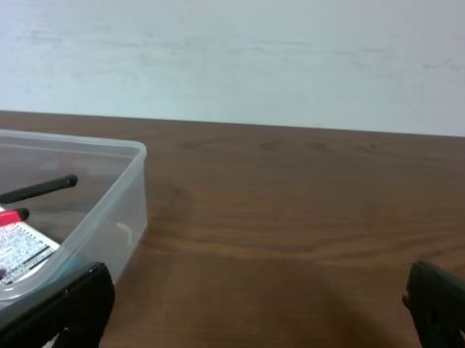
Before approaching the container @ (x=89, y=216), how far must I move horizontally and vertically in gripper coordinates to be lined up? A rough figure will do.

Left by 119 mm; down by 51 mm.

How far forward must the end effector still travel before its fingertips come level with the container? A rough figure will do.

119 mm.

